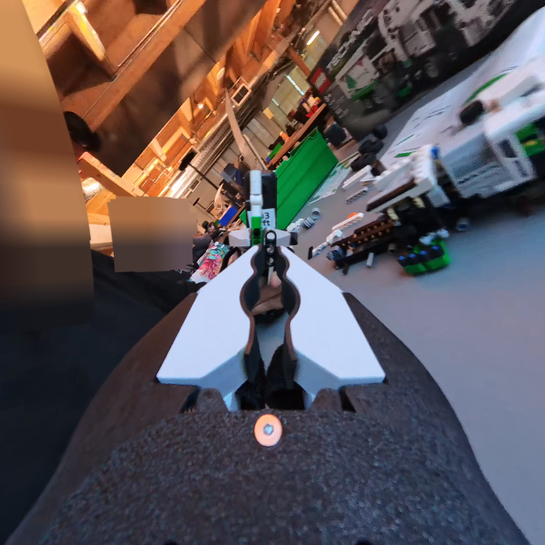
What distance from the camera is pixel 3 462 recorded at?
0.160 meters

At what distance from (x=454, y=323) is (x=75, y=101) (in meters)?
4.779

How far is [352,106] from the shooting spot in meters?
0.517

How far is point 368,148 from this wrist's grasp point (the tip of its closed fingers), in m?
0.420

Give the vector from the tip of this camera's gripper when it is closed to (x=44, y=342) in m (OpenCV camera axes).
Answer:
(-0.225, 0.084, 0.075)

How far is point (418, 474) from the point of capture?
43 mm

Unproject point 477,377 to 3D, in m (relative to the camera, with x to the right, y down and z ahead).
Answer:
(0.107, 0.055, 0.119)

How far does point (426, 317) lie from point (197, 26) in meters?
5.182

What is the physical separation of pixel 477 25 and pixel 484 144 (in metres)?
0.371

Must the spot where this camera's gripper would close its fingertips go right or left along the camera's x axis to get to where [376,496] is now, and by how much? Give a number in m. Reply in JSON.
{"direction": "right", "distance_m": 0.019}

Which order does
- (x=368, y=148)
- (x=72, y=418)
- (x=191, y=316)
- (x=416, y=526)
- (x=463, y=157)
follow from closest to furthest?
(x=416, y=526) < (x=191, y=316) < (x=463, y=157) < (x=72, y=418) < (x=368, y=148)

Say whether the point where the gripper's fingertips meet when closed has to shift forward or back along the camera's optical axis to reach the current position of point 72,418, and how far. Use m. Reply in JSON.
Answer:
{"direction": "forward", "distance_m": 0.046}

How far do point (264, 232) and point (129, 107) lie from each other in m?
4.589

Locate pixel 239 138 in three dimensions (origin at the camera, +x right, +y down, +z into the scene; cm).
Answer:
(-18.3, -73.6, 125.3)

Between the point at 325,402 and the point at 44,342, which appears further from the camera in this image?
the point at 44,342

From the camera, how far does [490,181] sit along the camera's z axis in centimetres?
14.3

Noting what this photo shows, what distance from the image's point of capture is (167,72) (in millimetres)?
3488

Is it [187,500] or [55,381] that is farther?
[55,381]

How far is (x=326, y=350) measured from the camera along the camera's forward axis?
0.234 feet

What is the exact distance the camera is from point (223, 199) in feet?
11.005

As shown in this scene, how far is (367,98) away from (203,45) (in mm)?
4593

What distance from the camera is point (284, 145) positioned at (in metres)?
3.433

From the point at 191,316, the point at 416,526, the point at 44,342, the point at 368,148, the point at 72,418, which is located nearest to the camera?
the point at 416,526

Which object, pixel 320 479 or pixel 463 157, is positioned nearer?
pixel 320 479

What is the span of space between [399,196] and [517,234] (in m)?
0.075

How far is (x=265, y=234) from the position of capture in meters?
0.163

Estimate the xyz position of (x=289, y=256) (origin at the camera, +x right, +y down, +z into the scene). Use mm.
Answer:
(9, -9, 121)
